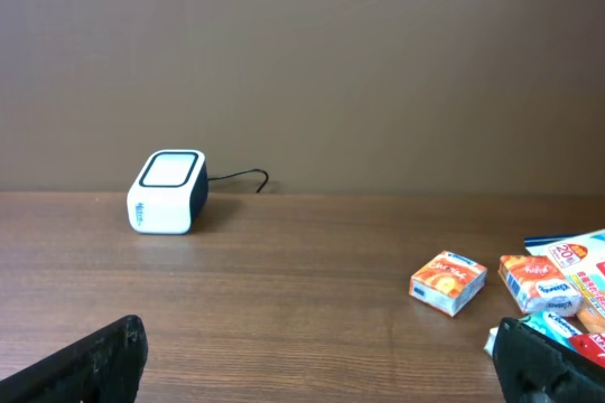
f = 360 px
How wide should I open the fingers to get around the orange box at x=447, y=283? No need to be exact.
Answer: Maybe 2 inches.
